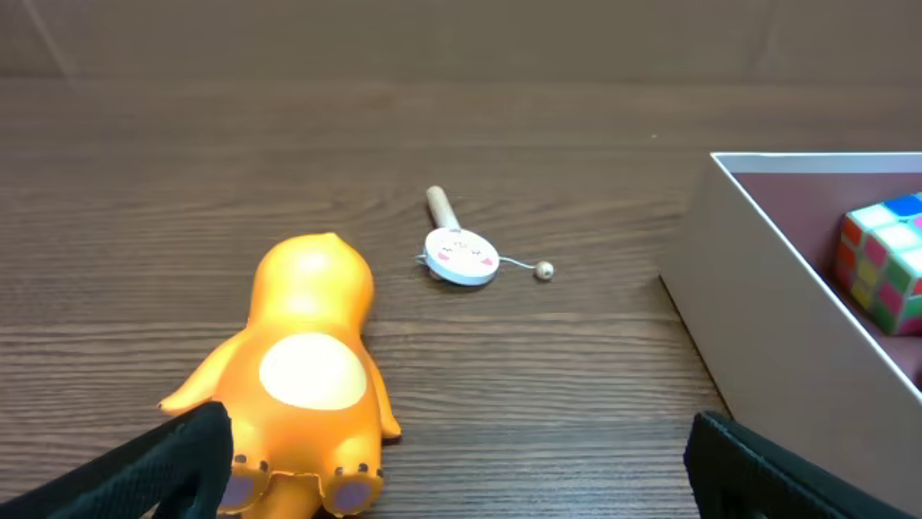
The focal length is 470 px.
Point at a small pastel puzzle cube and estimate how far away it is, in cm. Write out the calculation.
Position in the image: (879, 254)
Edge pixels: (878, 203), (878, 323)
Size in pixels = 323 - 203 = 120 px
Actual size ≈ 7.1 cm
Distance = focal length * actual size / size in pixels = 470 * 7.1 / 120 = 27.8 cm
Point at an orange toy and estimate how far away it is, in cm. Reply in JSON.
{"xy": [293, 376], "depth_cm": 16.5}
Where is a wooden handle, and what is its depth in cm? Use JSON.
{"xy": [442, 215], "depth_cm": 33.5}
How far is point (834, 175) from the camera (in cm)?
26.2
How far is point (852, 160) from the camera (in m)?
0.256
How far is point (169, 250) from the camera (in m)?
0.321
